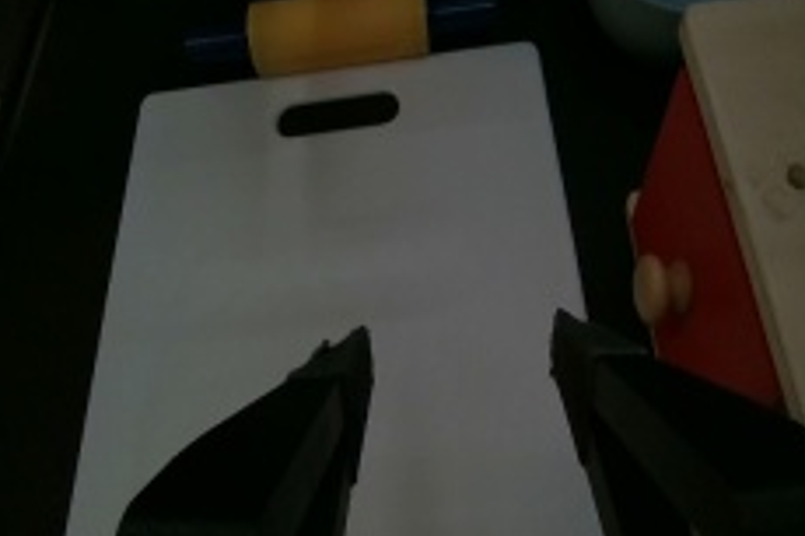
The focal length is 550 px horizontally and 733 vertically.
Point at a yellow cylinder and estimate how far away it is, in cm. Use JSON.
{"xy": [369, 22], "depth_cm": 33.5}
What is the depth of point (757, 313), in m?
0.184
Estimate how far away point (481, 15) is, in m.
0.345
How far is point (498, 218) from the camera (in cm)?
31.2
